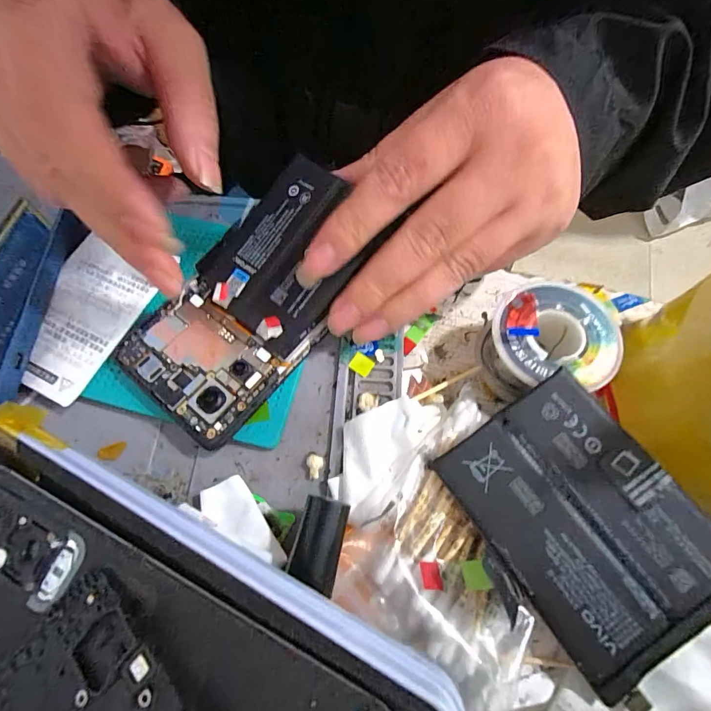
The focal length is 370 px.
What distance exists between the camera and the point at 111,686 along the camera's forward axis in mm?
103

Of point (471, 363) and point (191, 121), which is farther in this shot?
point (471, 363)

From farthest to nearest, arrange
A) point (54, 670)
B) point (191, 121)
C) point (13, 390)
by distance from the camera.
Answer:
point (13, 390), point (191, 121), point (54, 670)

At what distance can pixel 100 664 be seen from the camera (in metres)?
0.106

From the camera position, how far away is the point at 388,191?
0.140 metres

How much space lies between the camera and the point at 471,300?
0.665ft

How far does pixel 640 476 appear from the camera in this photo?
0.129 m

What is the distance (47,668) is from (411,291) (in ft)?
0.562

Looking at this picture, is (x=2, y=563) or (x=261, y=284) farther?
(x=261, y=284)

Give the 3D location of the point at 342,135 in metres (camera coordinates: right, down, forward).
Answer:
(-0.011, -0.176, 0.292)

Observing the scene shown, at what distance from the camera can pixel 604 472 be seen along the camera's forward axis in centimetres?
13.2

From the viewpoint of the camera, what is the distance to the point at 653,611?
0.120 metres

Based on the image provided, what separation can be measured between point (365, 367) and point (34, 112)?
0.146m

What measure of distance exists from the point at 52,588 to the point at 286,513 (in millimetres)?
78

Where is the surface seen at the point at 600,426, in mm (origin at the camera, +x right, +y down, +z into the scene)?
(89, 26, 135)

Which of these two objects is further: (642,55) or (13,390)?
(13,390)

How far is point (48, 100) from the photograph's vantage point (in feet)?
0.365

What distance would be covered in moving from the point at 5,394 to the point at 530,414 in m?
0.227

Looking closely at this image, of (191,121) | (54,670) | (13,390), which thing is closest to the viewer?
(54,670)

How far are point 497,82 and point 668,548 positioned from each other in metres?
0.167

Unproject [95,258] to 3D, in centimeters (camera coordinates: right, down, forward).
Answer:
(-14.2, -5.3, 20.2)

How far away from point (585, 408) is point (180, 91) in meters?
0.199

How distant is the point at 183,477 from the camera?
16.7cm
